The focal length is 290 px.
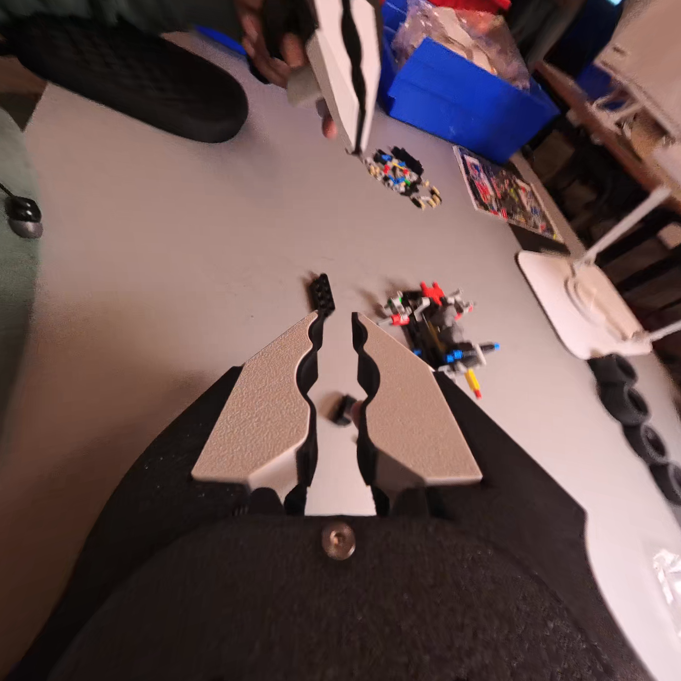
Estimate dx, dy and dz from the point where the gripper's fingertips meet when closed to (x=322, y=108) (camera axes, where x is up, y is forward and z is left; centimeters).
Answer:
(18.3, 8.9, 1.5)

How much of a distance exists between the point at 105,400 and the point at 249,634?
167mm

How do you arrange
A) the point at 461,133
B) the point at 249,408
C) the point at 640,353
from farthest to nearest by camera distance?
the point at 461,133
the point at 640,353
the point at 249,408

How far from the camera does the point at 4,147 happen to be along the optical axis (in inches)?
7.46

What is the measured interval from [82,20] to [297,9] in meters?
0.249

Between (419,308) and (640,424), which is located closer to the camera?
(419,308)

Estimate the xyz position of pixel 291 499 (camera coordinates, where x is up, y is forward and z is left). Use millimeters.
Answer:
(-95, 170, 29)

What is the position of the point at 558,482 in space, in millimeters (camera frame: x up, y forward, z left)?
(-126, 253, -193)

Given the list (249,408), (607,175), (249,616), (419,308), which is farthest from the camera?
(607,175)

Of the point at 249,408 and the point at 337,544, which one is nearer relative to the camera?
the point at 337,544

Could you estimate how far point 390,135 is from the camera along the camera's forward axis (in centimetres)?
43.9

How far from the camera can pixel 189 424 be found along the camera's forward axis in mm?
75

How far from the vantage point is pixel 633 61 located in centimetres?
33.3

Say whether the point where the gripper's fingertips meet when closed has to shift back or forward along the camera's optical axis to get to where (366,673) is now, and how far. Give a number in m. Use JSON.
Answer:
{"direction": "back", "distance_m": 0.116}

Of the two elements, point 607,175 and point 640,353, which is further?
point 607,175

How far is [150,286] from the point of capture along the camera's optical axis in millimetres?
197

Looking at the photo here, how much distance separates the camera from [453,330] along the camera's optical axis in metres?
0.247

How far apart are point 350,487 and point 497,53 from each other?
728 mm

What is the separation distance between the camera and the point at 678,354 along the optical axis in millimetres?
1649

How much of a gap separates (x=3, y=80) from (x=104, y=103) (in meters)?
0.079

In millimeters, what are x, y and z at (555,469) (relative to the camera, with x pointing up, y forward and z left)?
(-117, 260, -196)

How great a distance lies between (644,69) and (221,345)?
541 millimetres

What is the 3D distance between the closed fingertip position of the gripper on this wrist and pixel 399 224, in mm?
237

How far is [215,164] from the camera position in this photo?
0.273 metres

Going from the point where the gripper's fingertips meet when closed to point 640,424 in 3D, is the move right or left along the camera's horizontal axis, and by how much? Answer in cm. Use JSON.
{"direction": "right", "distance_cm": 33.0}

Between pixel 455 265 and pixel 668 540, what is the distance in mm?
339

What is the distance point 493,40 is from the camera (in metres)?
0.511
